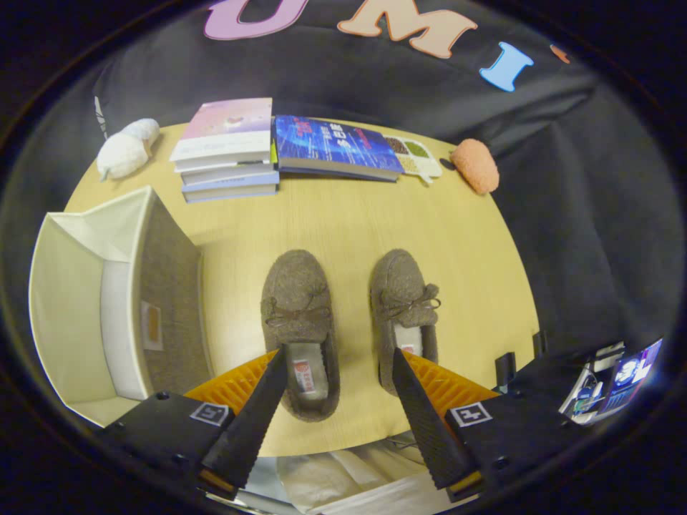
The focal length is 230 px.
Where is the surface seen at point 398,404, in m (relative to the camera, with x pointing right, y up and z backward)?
(0.079, -0.246, -0.272)

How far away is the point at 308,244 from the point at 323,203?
10.1 cm

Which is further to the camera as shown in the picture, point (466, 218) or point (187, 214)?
point (466, 218)

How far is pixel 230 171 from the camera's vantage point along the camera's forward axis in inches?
12.39

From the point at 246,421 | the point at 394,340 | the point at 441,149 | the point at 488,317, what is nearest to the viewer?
the point at 246,421

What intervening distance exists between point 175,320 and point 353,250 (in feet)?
0.895

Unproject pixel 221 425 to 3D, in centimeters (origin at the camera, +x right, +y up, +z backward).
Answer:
(-4.2, -6.4, -5.0)

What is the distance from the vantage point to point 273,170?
352mm

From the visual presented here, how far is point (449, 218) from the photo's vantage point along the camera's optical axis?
0.486m

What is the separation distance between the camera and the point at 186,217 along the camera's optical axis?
1.020 ft

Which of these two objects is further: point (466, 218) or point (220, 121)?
point (466, 218)

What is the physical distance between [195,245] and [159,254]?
0.144 meters

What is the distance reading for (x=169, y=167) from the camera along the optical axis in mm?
349

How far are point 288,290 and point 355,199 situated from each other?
25.8cm

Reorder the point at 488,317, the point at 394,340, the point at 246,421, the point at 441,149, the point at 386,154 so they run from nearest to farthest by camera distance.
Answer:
the point at 246,421 → the point at 394,340 → the point at 488,317 → the point at 386,154 → the point at 441,149

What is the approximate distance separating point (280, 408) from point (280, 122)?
0.552m

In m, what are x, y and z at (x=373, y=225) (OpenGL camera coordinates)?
(0.052, 0.064, -0.406)

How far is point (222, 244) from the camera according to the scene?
0.309 metres

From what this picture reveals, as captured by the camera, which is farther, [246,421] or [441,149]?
[441,149]

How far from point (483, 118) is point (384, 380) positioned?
3.306 ft

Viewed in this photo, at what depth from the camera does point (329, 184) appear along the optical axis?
1.399 ft

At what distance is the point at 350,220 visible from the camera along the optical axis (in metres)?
0.397

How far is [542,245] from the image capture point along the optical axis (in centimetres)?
80.1
